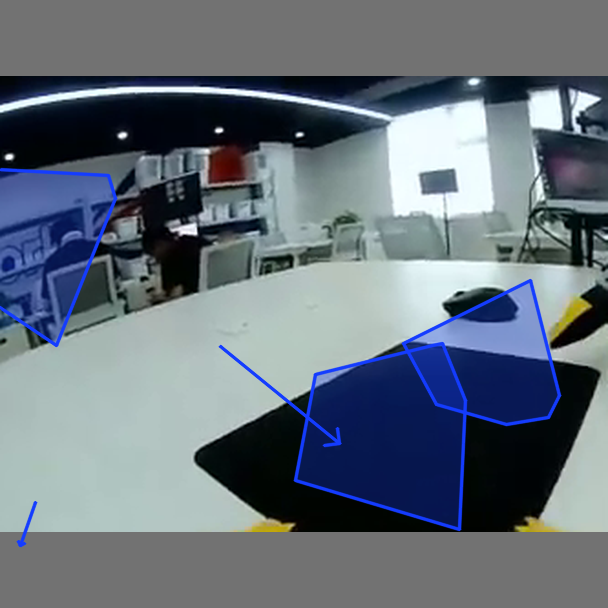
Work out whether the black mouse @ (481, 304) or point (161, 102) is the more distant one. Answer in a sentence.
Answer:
Between point (161, 102) and the black mouse @ (481, 304), the one that lies farther from the camera is point (161, 102).
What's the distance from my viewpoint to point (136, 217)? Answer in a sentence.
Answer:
Seen from the camera, point (136, 217) lies at a depth of 15.7 feet.
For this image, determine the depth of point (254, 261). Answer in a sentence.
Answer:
The camera is separated from point (254, 261) by 8.1 feet.
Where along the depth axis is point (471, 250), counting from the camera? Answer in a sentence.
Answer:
The distance between the lens and point (471, 250) is 16.5 feet.
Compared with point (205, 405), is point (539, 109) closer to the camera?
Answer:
no
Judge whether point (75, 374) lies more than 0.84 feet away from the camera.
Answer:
yes
